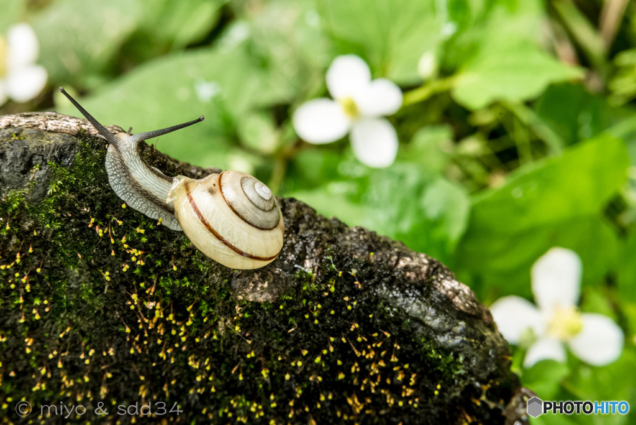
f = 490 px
Measured from the camera, the white flower at (558, 316) is 4 inches away.
Point (369, 241) has a depth from the camera of 3 inches.
Of point (222, 324) and point (309, 35), the more distant from the viewpoint is point (309, 35).
Point (222, 324) and the white flower at (558, 316) are 3 inches apart.
